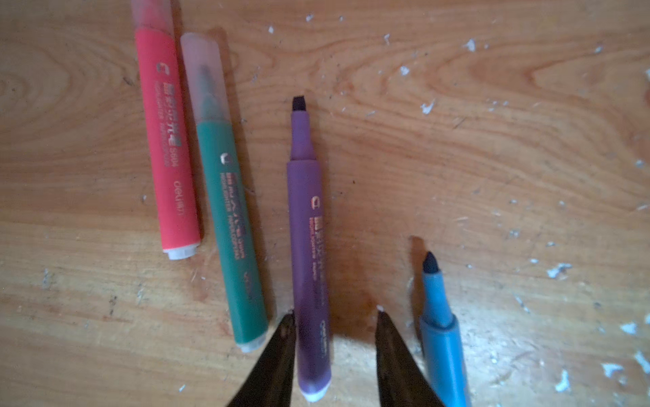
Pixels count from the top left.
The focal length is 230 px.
Would packing the green pen located at <232, 229> away shrink the tally of items left of the gripper in the camera's view?
A. no B. yes
B.
Which is horizontally closer to the right edge of the image, the uncapped blue pen located at <438, 317> or the uncapped purple pen located at <307, 229>?
A. the uncapped blue pen B. the uncapped purple pen
A.
Does moving the green pen located at <232, 229> a short way to the left in the image take it farther from the uncapped blue pen located at <438, 317>?
A. yes B. no
A.
Which half of the picture would contain the pink-red pen located at <168, 148>, right or left, after a flip that keeps the left and right edges where they are?
A. right B. left
B.
For someone behind the camera facing the same way, is the pink-red pen located at <168, 148> on their right-hand side?
A. yes B. no
B.
